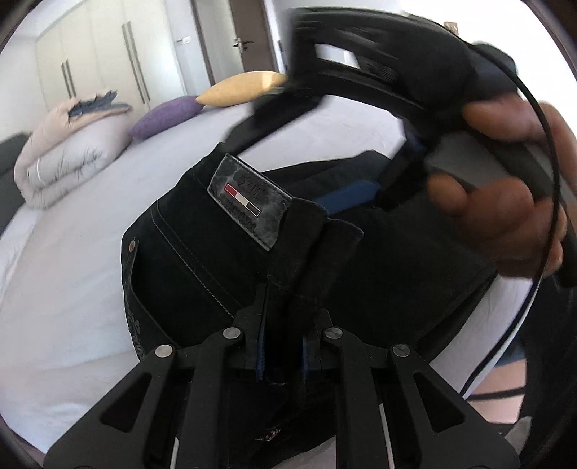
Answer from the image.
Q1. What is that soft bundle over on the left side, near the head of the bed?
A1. It is folded bedding in peach and white.

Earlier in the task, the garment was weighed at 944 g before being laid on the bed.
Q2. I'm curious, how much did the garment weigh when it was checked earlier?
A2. 944 g

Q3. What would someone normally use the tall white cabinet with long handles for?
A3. Storing clothes and belongings

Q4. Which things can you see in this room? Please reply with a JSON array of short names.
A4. ["bed", "black garment", "yellow cushion", "purple cushion", "folded bedding", "white cabinet", "door", "gripper", "hand", "cable"]

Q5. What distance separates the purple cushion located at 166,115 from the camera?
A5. 781 millimeters.

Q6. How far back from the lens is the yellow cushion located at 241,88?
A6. 737 millimeters.

